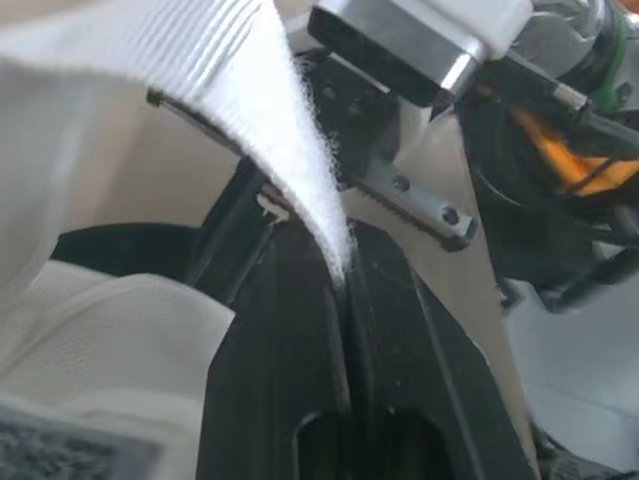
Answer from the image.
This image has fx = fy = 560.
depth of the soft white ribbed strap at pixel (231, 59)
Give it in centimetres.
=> 6
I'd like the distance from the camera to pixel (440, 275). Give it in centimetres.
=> 28
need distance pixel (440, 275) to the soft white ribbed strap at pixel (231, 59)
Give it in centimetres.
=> 23
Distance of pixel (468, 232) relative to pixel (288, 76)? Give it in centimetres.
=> 14
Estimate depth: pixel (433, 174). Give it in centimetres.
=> 33
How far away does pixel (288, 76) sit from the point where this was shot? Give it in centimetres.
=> 7
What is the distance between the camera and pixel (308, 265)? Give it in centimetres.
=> 7
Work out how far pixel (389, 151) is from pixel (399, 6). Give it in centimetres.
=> 6
